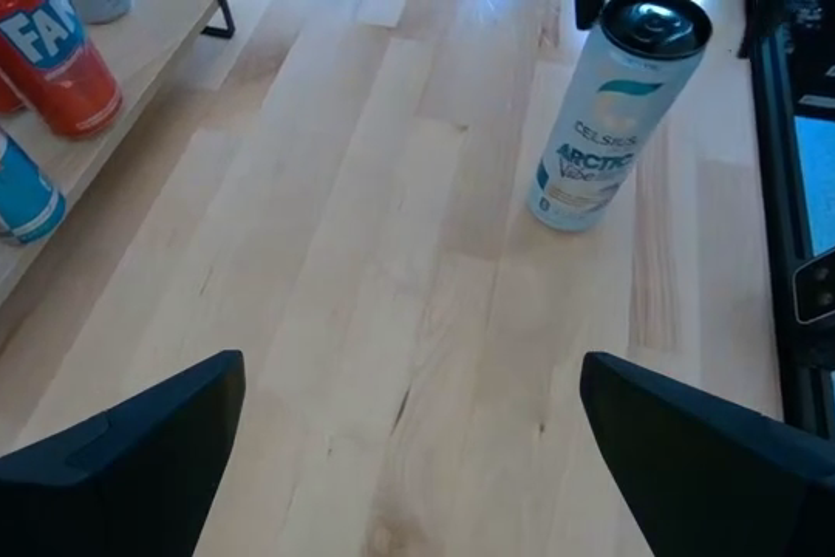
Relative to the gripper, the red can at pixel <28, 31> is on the left.
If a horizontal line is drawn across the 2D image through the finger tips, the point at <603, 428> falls below it.
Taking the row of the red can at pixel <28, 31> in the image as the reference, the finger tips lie below it.
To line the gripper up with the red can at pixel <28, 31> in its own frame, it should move 8.7 in left and 3.8 in up.
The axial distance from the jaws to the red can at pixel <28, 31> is 9.6 in.
